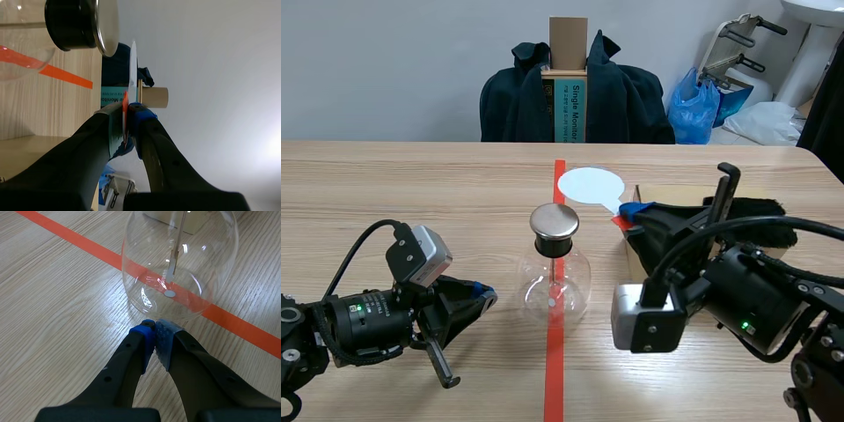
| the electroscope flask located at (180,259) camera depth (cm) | 21 |
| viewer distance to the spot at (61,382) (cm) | 15 |
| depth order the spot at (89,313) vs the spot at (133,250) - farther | spot at (133,250) |
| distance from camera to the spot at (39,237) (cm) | 24 |
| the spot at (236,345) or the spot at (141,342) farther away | spot at (236,345) |
